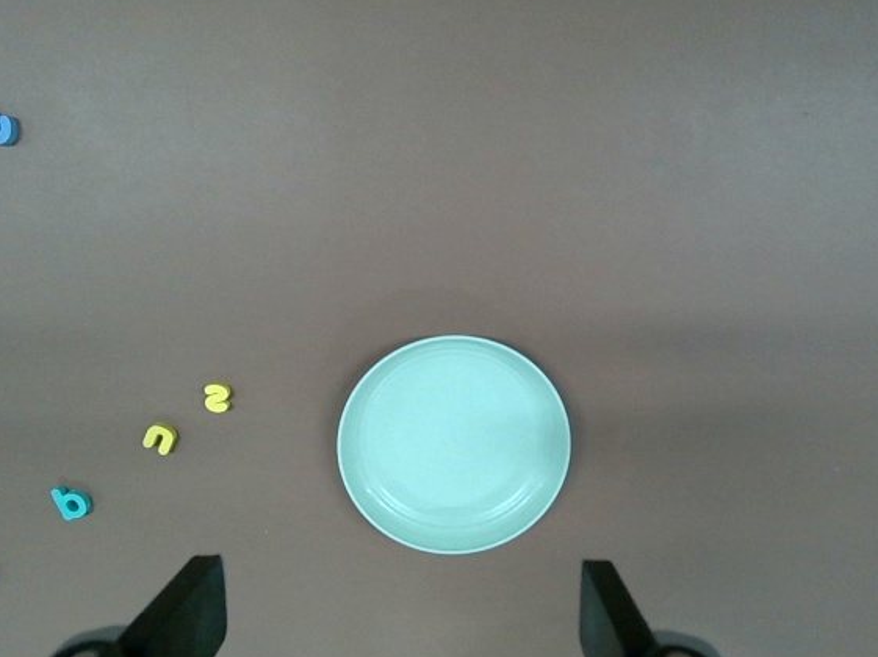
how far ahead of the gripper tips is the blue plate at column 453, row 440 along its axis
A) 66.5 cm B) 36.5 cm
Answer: B) 36.5 cm
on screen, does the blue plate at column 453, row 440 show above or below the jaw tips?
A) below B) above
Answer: B) above
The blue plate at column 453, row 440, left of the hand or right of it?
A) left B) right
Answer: B) right
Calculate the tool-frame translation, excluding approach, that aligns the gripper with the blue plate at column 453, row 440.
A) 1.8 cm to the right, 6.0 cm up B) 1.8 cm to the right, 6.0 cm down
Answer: B) 1.8 cm to the right, 6.0 cm down
